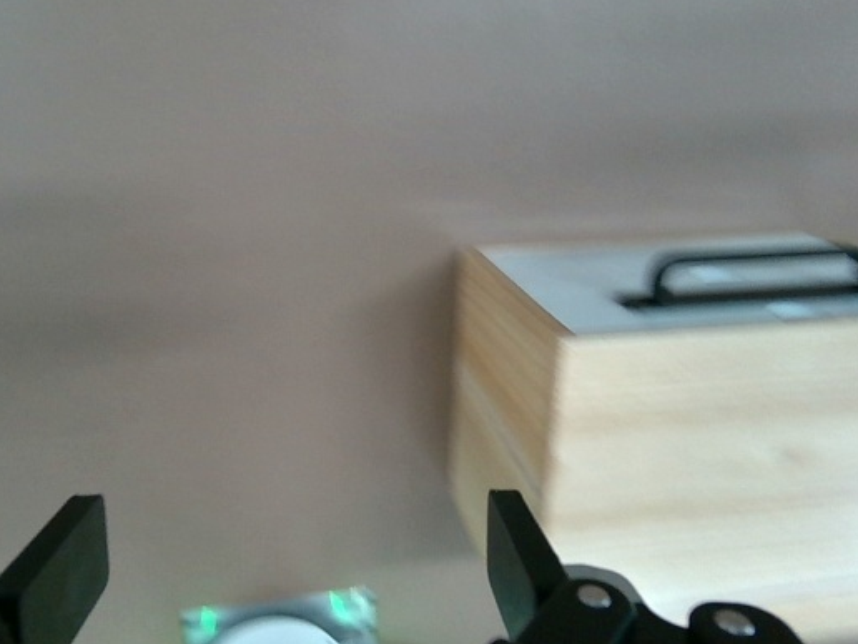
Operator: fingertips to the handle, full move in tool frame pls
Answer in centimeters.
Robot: Right 23 centimetres / up 2 centimetres / forward 27 centimetres.
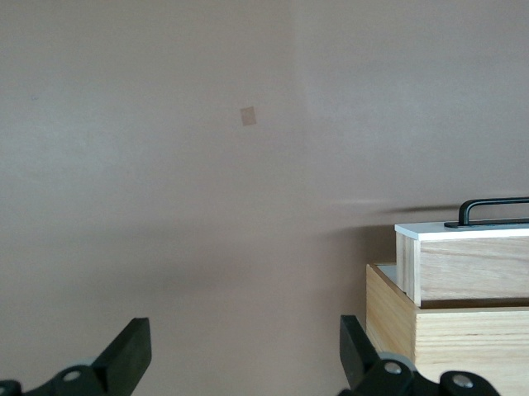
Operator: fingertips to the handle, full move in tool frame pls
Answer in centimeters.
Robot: Right 30 centimetres / up 3 centimetres / forward 31 centimetres.
